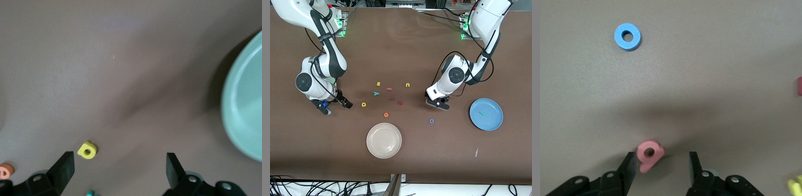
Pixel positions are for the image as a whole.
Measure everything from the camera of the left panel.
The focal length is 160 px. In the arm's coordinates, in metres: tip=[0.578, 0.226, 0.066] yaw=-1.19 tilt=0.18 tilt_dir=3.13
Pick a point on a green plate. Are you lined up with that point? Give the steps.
Green plate: pixel (245, 102)
Where the gripper would land: (127, 126)
Offset right in the picture ~ 0.156 m
Offset up in the picture ~ 0.039 m
Picture right, in the arm's axes = (cos(yaw), sin(yaw)) = (cos(-1.19), sin(-1.19)) = (0.372, -0.928)
Picture up, in the arm's axes = (-sin(yaw), cos(yaw)) = (0.928, 0.372)
Move = offset right * picture right + offset up * picture up = 0.156 * (0.372, -0.928) + 0.039 * (0.928, 0.372) = (0.094, -0.130) m
Goal = tip + move = (0.578, 0.226) + (0.094, -0.130) = (0.672, 0.096) m
Length of the move = sqrt(0.094**2 + (-0.130)**2) = 0.160 m
Lined up (within 0.02 m)? 0.160 >= 0.02, so no
